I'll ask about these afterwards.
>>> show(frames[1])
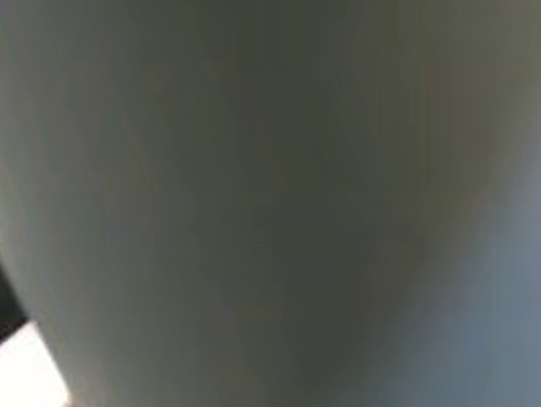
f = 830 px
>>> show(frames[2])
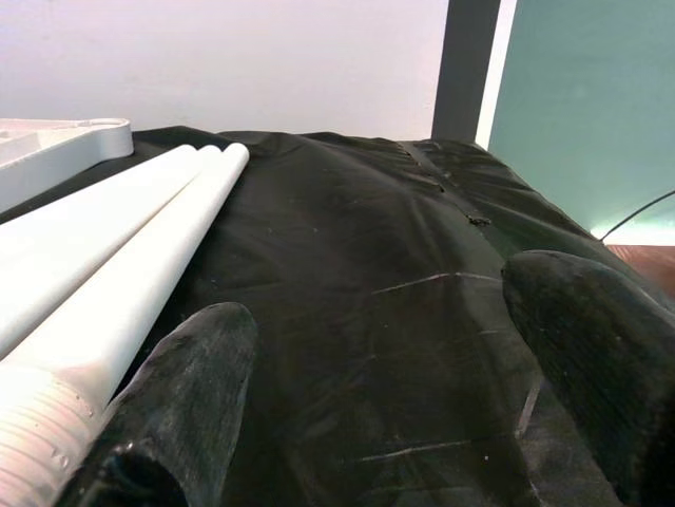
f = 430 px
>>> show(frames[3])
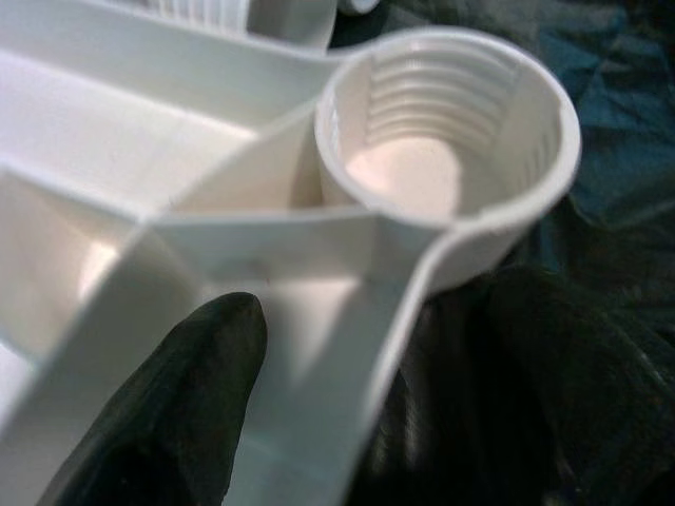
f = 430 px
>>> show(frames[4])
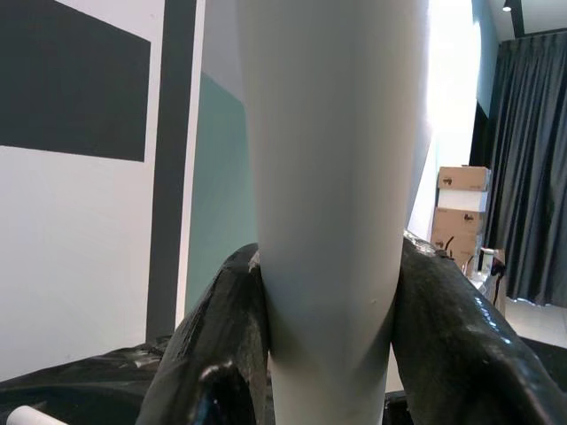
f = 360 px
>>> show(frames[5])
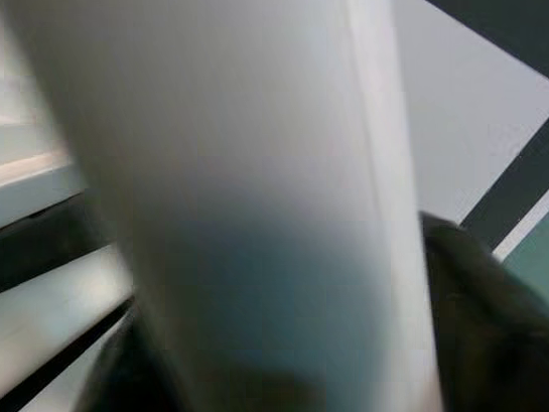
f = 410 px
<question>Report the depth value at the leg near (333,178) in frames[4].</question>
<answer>It's 6.0 cm away.</answer>
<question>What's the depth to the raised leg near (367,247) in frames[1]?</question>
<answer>4.7 cm.</answer>
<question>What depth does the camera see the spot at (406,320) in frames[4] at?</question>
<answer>Somewhere near 6.8 cm.</answer>
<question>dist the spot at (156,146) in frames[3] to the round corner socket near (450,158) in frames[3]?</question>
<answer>They're about 8.6 cm apart.</answer>
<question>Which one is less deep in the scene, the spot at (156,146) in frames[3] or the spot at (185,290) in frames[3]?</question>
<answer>The spot at (185,290) in frames[3].</answer>
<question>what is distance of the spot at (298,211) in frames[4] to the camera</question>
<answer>Maybe 6.2 cm.</answer>
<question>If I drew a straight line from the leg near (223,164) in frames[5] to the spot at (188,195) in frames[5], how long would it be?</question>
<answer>I get 0.6 cm.</answer>
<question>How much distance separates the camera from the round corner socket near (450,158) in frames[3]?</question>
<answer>Looks like 12.0 cm.</answer>
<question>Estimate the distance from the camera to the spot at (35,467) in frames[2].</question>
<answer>Estimated at 11.3 cm.</answer>
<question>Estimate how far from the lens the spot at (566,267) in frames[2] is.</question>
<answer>Approximately 8.2 cm.</answer>
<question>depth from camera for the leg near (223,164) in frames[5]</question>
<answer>About 5.2 cm.</answer>
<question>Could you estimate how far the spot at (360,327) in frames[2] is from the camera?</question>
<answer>Close to 19.1 cm.</answer>
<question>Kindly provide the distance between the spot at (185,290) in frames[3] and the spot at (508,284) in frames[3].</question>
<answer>roughly 7.6 cm</answer>
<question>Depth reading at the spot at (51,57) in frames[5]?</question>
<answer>About 4.7 cm.</answer>
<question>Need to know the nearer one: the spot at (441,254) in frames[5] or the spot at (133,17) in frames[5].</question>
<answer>The spot at (133,17) in frames[5] sits closer.</answer>
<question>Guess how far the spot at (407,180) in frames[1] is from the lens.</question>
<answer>Looks like 4.6 cm.</answer>
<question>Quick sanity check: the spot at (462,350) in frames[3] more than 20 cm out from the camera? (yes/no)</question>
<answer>No.</answer>
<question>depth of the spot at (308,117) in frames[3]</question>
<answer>It's 10.7 cm away.</answer>
